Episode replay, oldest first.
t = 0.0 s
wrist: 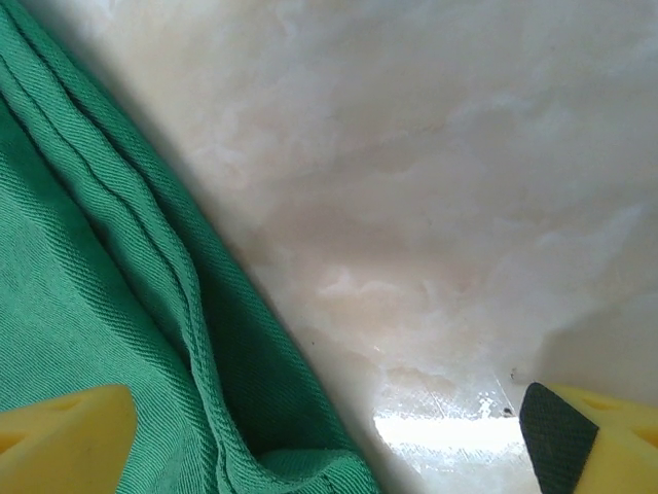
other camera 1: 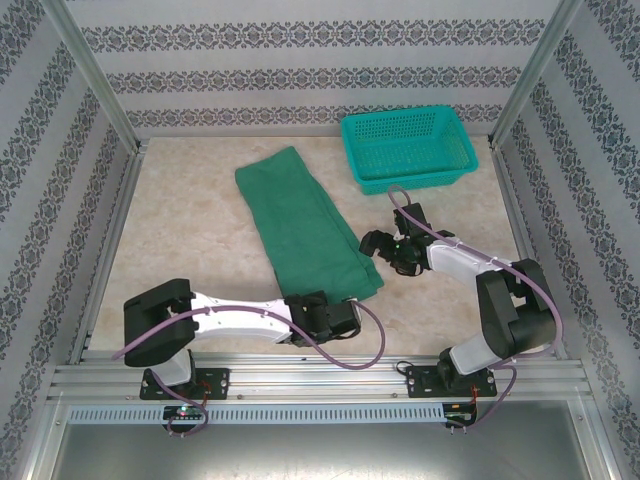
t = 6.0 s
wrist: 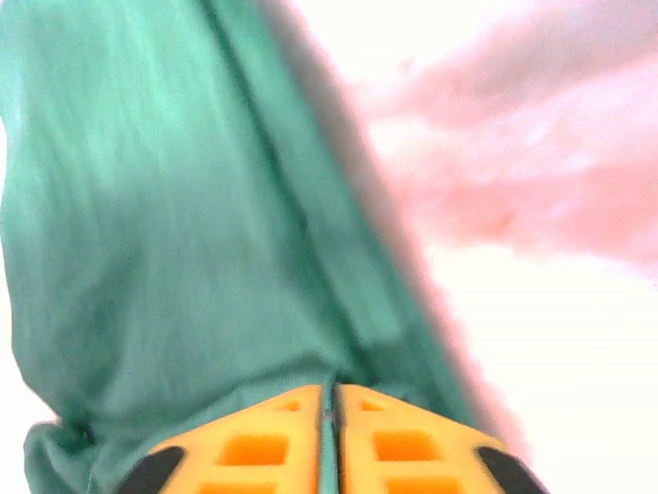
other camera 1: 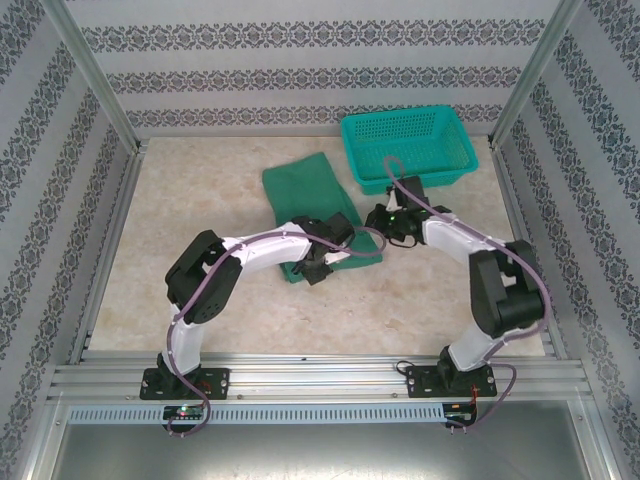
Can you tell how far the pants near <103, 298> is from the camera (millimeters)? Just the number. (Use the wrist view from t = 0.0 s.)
137
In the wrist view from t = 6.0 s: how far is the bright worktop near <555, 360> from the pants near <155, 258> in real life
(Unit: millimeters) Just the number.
190
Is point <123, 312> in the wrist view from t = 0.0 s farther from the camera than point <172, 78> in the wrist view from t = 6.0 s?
No.
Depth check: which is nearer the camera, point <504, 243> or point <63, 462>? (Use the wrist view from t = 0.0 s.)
point <63, 462>
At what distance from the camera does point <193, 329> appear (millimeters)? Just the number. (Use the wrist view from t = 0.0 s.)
128
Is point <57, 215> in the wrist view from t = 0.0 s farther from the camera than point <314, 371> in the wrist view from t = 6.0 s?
No.
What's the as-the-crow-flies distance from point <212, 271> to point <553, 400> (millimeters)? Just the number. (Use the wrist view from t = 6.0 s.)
151
